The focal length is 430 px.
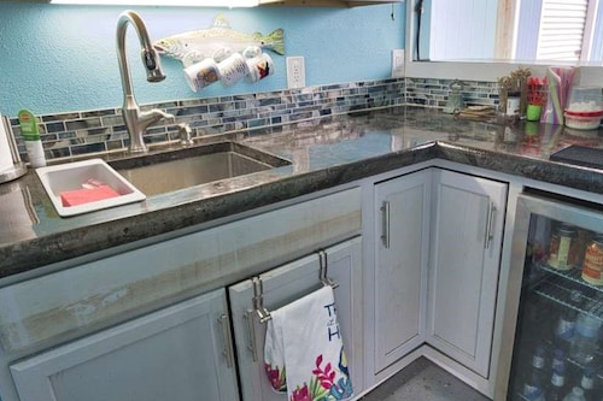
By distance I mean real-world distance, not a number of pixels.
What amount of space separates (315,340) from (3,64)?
44.5 inches

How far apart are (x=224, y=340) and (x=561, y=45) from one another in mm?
5055

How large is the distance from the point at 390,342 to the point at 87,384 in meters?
0.96

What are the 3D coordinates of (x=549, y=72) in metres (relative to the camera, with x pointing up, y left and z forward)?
(0.47, -0.92, 1.51)

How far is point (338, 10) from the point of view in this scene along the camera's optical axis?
175cm

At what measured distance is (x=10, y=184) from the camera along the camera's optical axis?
1094 mm

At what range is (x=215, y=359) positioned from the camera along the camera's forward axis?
1.06m

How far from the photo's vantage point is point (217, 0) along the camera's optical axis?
4.64 feet

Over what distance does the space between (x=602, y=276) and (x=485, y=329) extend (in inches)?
16.5

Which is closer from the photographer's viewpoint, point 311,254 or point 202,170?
point 311,254

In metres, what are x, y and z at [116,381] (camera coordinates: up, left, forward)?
(-0.38, 0.39, 0.94)

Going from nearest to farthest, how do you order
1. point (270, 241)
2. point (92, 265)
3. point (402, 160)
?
point (92, 265) < point (270, 241) < point (402, 160)

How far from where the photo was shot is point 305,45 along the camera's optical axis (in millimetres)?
1708

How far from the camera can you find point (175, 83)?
1.46m

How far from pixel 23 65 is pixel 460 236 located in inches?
54.5

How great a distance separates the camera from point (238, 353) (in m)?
1.09

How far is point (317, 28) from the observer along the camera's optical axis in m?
1.72

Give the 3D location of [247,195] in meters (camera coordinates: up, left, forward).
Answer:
(0.01, 0.12, 0.96)

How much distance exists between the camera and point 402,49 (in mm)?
1998

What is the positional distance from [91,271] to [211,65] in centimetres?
84

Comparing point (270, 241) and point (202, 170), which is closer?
point (270, 241)

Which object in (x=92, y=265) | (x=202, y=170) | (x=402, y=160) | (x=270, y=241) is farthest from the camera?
(x=202, y=170)

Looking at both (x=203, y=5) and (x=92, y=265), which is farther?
(x=203, y=5)
